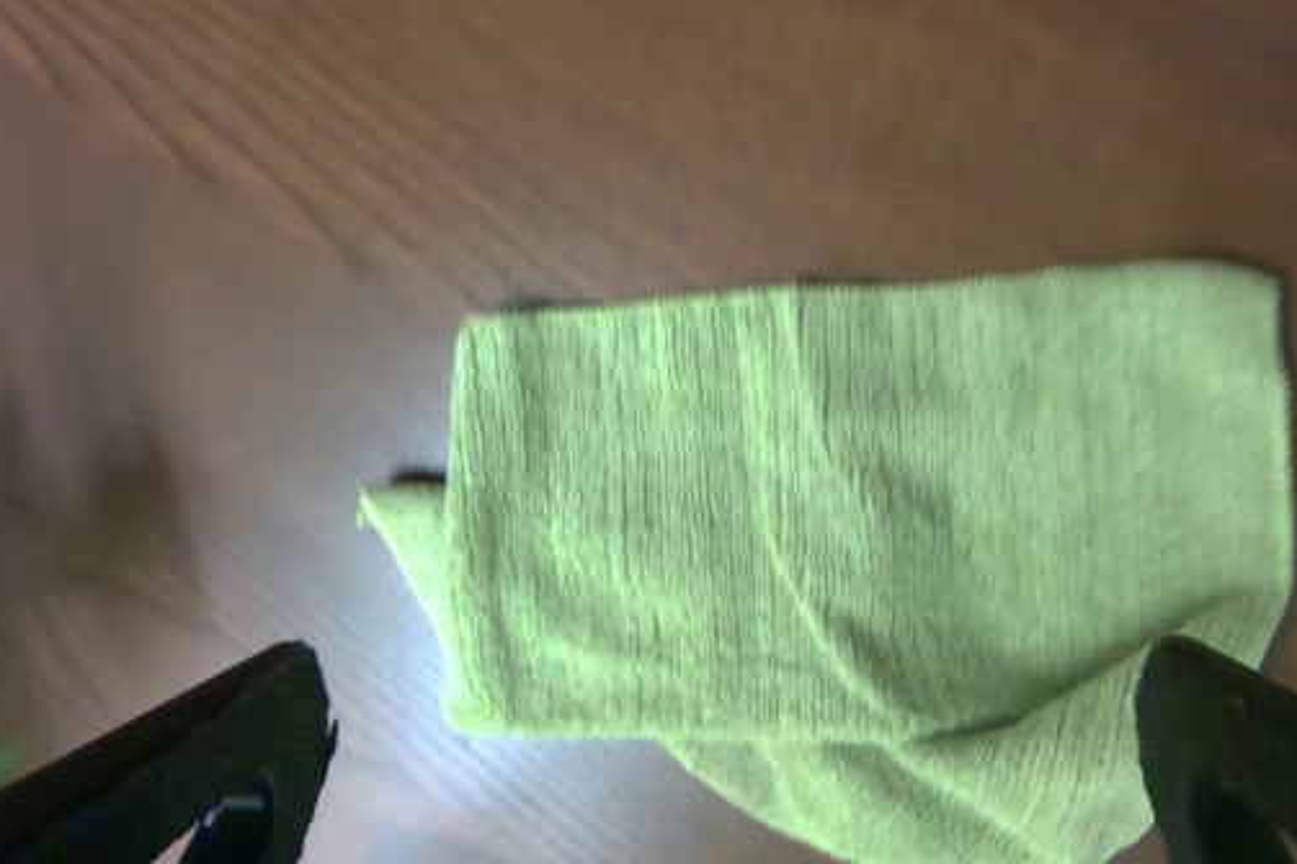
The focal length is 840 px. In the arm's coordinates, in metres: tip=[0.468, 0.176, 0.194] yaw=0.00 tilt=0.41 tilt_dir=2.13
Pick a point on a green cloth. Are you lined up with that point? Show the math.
Green cloth: pixel (816, 540)
Spot straight below the gripper: (853, 447)
Offset right in the image: about -0.013 m
Offset up in the image: about -0.034 m
Image right, in the arm's axes = (cos(yaw), sin(yaw)) = (cos(0.00), sin(0.00)) = (1.000, 0.000)
Image up, in the arm's axes = (-sin(yaw), cos(yaw)) = (0.000, 1.000)
Move = offset right * image right + offset up * image up = -0.013 * (1.000, 0.000) + (-0.034) * (0.000, 1.000) = (-0.013, -0.034) m
Goal = tip + move = (0.468, 0.176) + (-0.013, -0.034) = (0.455, 0.142) m
Distance to move = sqrt((-0.013)^2 + (-0.034)^2) = 0.036 m
Lined up (within 0.02 m)? 0.036 >= 0.02, so no
